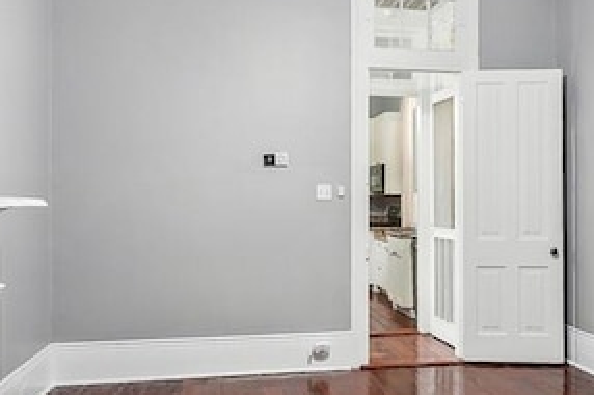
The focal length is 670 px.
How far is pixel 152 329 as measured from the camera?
4475mm

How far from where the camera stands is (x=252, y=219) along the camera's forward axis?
4571mm

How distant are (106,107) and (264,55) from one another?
108 centimetres

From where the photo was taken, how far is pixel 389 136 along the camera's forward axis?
30.2 feet

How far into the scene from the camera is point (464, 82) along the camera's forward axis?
468cm

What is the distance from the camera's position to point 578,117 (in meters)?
4.55

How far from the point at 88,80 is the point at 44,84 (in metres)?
0.27

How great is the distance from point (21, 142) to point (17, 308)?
35.2 inches

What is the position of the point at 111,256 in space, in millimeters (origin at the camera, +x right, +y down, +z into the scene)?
(-1182, 382, 4449)

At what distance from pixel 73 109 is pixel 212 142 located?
89 centimetres

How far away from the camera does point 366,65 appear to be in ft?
15.3

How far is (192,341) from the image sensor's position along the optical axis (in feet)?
14.7

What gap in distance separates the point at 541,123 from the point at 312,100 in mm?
1640

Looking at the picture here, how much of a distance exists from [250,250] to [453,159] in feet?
5.99

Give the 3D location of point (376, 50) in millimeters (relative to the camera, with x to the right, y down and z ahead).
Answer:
(576, -1037, 4679)

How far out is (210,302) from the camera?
4.52 meters

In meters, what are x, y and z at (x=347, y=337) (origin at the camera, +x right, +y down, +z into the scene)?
(0.36, 0.97, 4.61)

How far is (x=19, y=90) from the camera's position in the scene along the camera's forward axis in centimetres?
375
